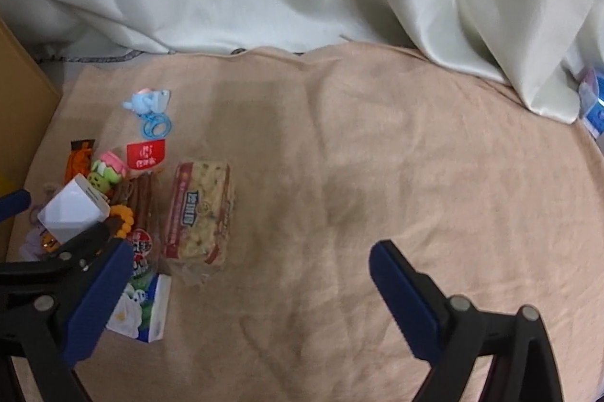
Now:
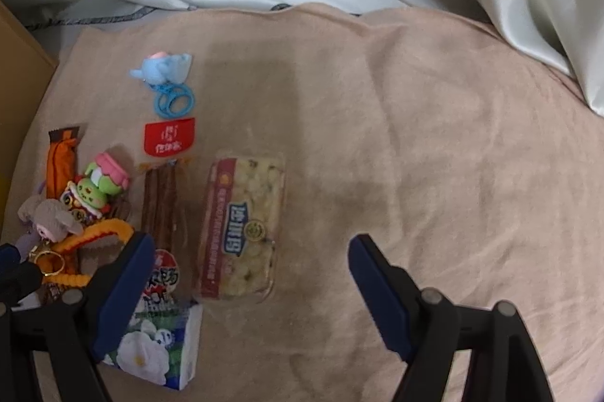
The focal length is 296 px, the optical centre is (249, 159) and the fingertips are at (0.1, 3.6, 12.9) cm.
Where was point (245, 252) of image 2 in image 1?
[196, 224]
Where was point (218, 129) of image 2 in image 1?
[189, 146]
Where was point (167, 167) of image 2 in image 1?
[145, 175]
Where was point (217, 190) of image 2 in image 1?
[179, 183]
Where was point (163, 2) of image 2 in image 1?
[148, 47]
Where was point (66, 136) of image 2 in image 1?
[84, 146]
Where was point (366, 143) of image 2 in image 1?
[300, 152]
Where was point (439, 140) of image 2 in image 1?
[360, 147]
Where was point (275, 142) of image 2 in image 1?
[230, 154]
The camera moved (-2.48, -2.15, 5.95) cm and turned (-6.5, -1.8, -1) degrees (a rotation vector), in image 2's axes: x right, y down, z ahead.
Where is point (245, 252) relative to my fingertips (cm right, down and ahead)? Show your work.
Match in image 1: (196, 224)
Lens distortion: small
With the camera's turn undone = (196, 224) rotated by (6.5, 1.8, 1) degrees = (206, 188)
Disparity in y = 188 - 252 = -64 px
Pixels from centre = 188 - 159 = 29 px
Depth = (focal length · move down - pixels from centre · move ahead) / disparity = (296 · (-2.15) - 29 · 5.95) / (-64) = (-636.4 - 172.55) / (-64) = -808.95 / (-64) = 12.6 cm
Right of the camera = (x - centre x) · depth / focal length = (245 - 249) · 12.6 / 296 = -0.2 cm
Down from the camera = (y - centre y) · depth / focal length = (252 - 159) · 12.6 / 296 = 4.0 cm
From the fingertips = (right, down, depth) - fingertips = (-0.2, 4.0, 12.6) - (0.1, 3.6, 12.9) = (-0.3, 0.4, -0.3) cm
Would closing now pinch that exact spot? yes
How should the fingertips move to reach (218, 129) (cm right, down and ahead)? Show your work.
Match in image 1: (189, 146)
Lens distortion: too large to triangulate
Depth ≈ 19.6 cm
Right of the camera = (x - centre x) · depth / focal length = (218 - 249) · 19.6 / 296 = -2.1 cm
Down from the camera = (y - centre y) · depth / focal length = (129 - 159) · 19.6 / 296 = -2.0 cm
From the fingertips = (right, down, depth) - fingertips = (-2.1, -2.0, 19.6) - (0.1, 3.6, 12.9) = (-2.2, -5.6, 6.7) cm
Would closing now pinch that exact spot? no
